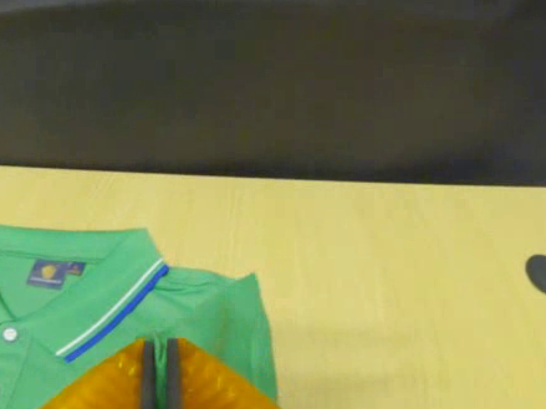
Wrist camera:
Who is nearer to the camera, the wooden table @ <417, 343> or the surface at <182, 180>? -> wooden table @ <417, 343>
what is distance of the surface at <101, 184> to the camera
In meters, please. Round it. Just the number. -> 0.36
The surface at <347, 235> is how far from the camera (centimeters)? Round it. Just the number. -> 33
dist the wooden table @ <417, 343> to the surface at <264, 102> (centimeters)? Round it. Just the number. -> 25
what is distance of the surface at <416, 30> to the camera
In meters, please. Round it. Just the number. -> 0.30
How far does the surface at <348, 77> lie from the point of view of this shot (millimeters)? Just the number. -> 329
